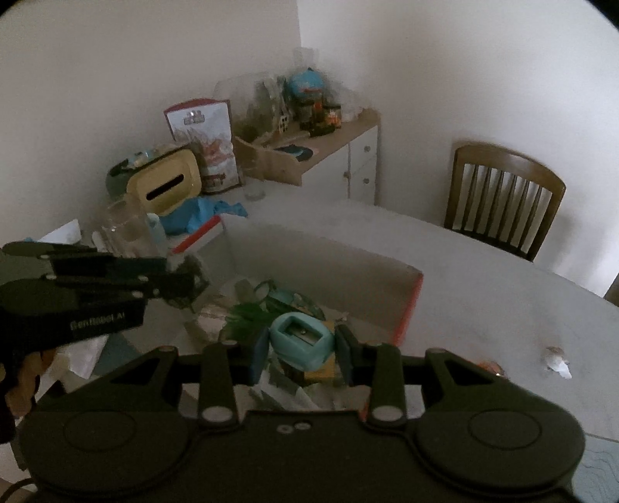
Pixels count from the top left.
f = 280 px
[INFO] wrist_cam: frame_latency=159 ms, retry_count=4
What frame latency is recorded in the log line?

159 ms

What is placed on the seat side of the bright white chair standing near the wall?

The chair is brown, not white.

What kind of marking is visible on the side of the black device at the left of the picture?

The device bears a line of small, pale lettering.

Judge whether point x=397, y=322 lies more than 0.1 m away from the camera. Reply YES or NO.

YES

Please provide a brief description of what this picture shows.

A black gripper holds a small teal object above an open box of assorted items on a table, with a chair and a cluttered cabinet in the background.

